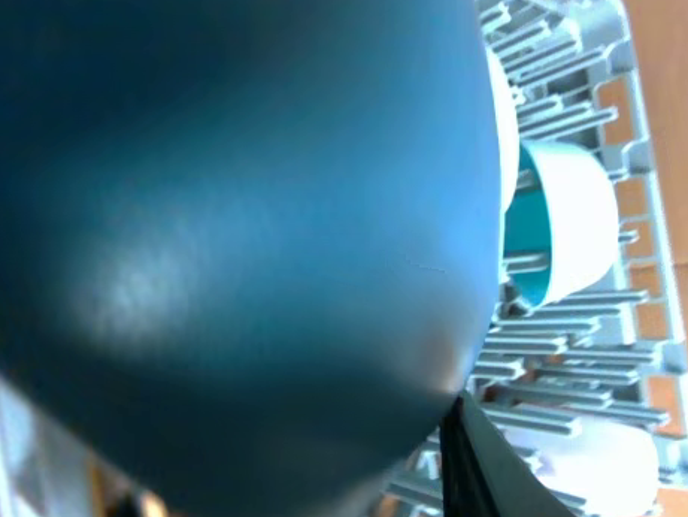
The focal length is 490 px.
depth at pixel (636, 308) = 45.9 cm.
pixel (518, 308) observed depth = 39.8 cm.
real distance pixel (538, 286) to pixel (542, 381) = 13.8 cm.
pixel (639, 266) distance from lens = 45.1 cm.
how much farther pixel (542, 381) is than pixel (538, 286) = 9.7 cm.
